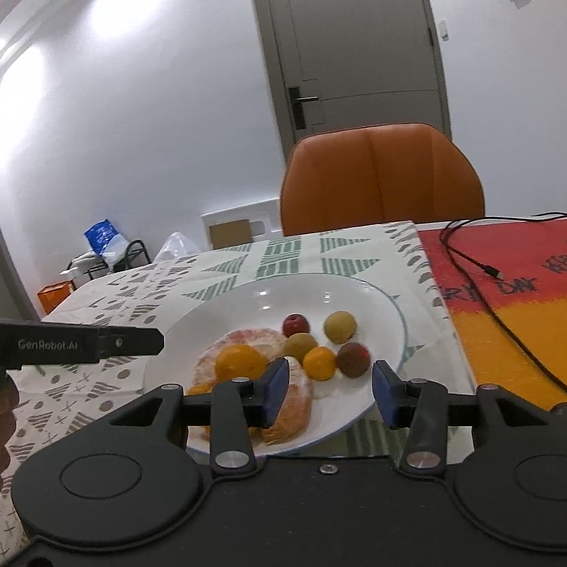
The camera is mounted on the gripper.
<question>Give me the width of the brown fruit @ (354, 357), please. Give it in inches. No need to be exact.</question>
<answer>1</answer>
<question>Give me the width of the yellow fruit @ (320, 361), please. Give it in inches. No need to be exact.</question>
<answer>1</answer>
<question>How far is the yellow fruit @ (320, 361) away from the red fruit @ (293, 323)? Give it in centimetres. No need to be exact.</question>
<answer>6</answer>
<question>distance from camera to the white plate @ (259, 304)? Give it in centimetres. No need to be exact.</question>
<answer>32</answer>
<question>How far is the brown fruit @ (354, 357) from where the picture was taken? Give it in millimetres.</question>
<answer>232</answer>
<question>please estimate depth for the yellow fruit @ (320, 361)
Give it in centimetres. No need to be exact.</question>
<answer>23</answer>
